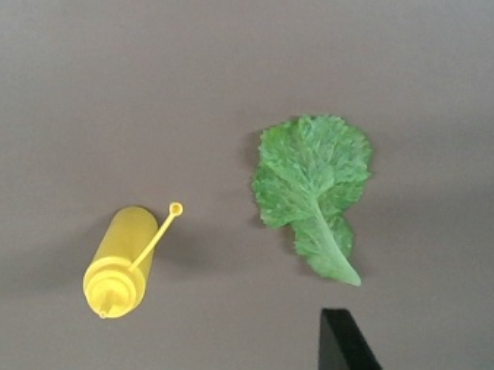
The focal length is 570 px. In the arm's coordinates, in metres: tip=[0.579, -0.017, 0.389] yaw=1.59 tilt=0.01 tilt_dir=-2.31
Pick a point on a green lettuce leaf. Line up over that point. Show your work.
Green lettuce leaf: pixel (312, 176)
Spot straight below the gripper: (185, 133)
Gap right in the picture: about 0.120 m
Gap up in the picture: about -0.040 m
Picture right, in the arm's axes = (cos(yaw), sin(yaw)) = (cos(1.59), sin(1.59)) = (-0.019, 1.000)
Picture up, in the arm's axes = (-sin(yaw), cos(yaw)) = (-1.000, -0.019)
Move = gap right * picture right + gap up * picture up = 0.120 * (-0.019, 1.000) + (-0.040) * (-1.000, -0.019) = (0.038, 0.121) m
Target = tip + move = (0.579, -0.017) + (0.038, 0.121) = (0.617, 0.104) m
Distance to move = sqrt(0.038^2 + 0.121^2) = 0.127 m
Already lined up (within 0.02 m)? 0.127 >= 0.02, so no
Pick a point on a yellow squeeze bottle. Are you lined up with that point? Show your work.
Yellow squeeze bottle: pixel (116, 274)
Spot straight below the gripper: (185, 133)
Gap right in the picture: about -0.051 m
Gap up in the picture: about -0.084 m
Picture right, in the arm's axes = (cos(yaw), sin(yaw)) = (cos(1.59), sin(1.59)) = (-0.019, 1.000)
Picture up, in the arm's axes = (-sin(yaw), cos(yaw)) = (-1.000, -0.019)
Move = gap right * picture right + gap up * picture up = -0.051 * (-0.019, 1.000) + (-0.084) * (-1.000, -0.019) = (0.085, -0.049) m
Target = tip + move = (0.579, -0.017) + (0.085, -0.049) = (0.664, -0.066) m
Distance to move = sqrt(0.085^2 + (-0.049)^2) = 0.098 m
Lined up (within 0.02 m)? 0.098 >= 0.02, so no
